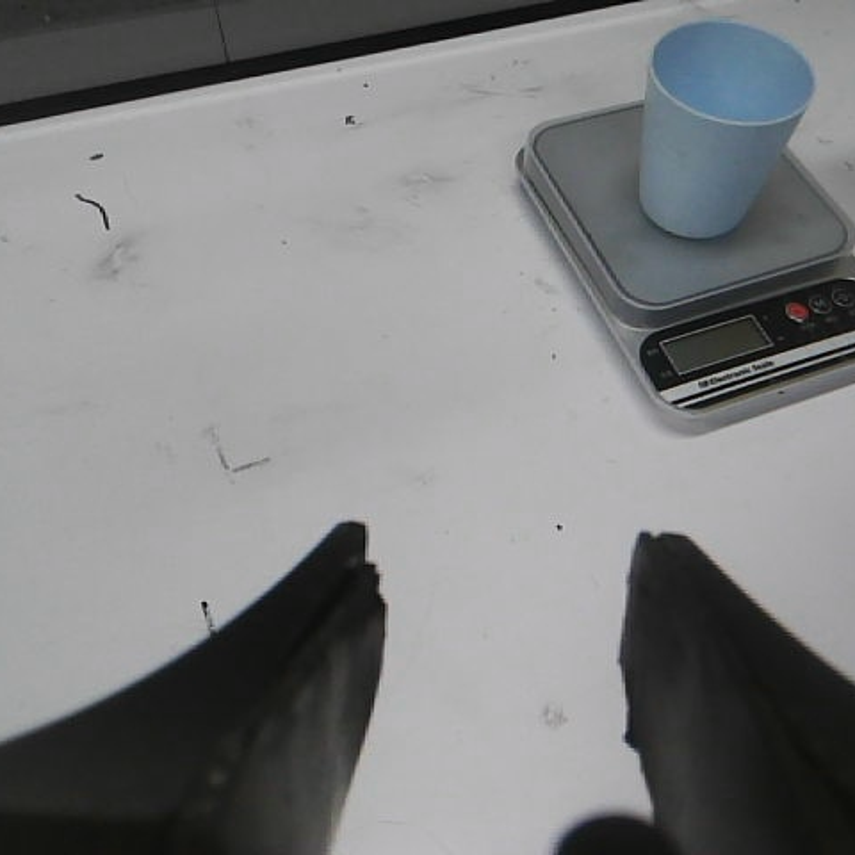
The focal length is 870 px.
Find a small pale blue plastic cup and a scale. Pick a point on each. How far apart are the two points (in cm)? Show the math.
Small pale blue plastic cup: at (727, 84), depth ≈ 43.3 cm
Scale: at (747, 321), depth ≈ 44.1 cm
Difference across the image ≈ 11.7 cm
Depth difference = 44.1 − 43.3 = 0.8 cm
Total distance = √(difference across the image² + depth difference²) = √(11.7² + 0.8²) = 11.7 cm
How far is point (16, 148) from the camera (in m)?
0.509
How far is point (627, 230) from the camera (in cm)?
45.0
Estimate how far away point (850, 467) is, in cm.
42.1
